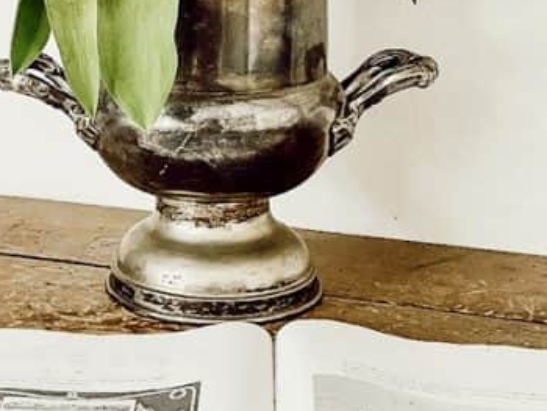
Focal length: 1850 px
1. Given pixel 383,166 and pixel 89,60, return the one closer to the camera.
Pixel 89,60.
2. Find the depth of the urn foot @ 213,263.
Approximately 104.3 cm.
3. In three-dimensional space, how far apart are the tarnished silver vase @ 233,124 and the urn foot @ 213,263?
Approximately 8.8 cm.
4. What distance separates pixel 500,22 from the camera?
Approximately 120.9 cm.
